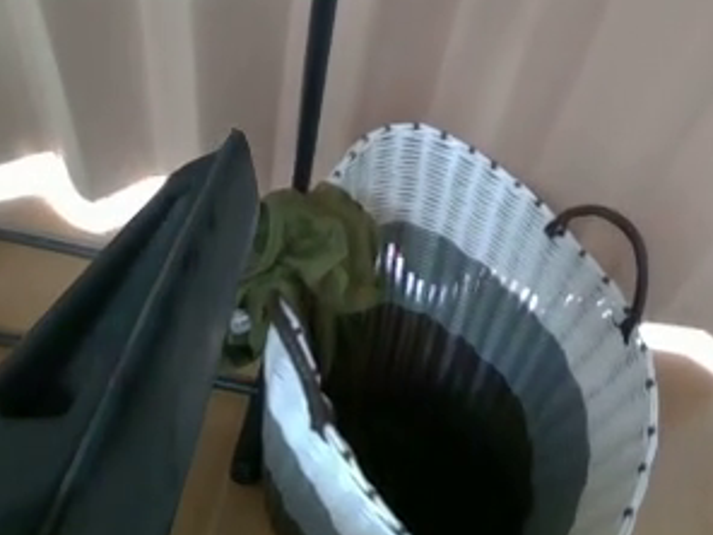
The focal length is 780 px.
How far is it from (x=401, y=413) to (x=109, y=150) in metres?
0.57

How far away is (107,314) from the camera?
0.473 ft

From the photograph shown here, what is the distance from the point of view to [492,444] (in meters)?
1.07

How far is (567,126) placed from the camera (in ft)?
3.39

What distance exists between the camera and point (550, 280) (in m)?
0.84

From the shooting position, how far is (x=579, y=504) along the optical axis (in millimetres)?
797

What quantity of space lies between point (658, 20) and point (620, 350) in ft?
1.32

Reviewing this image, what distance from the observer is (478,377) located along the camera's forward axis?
1070mm

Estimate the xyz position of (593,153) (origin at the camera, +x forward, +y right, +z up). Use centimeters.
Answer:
(106.7, 33.5, 16.1)

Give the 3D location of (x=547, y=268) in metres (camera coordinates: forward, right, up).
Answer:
(0.840, 0.209, -0.002)

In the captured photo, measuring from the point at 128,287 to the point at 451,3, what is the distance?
0.82 metres

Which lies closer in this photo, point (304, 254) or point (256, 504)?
point (304, 254)

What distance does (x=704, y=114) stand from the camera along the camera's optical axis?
3.204ft

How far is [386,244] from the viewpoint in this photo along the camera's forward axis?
1015 mm

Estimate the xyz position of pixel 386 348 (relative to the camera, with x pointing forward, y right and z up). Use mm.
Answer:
(1116, 46, -112)

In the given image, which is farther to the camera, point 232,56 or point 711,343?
point 711,343

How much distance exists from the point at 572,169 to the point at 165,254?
101.4 cm

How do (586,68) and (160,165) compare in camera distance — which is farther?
(160,165)

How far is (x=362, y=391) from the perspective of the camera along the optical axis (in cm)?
111.8

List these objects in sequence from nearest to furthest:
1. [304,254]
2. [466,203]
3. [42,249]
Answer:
[304,254] → [466,203] → [42,249]

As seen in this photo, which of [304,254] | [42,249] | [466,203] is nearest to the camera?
[304,254]

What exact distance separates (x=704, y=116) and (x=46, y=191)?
948 mm

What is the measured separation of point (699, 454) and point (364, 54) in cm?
82.0
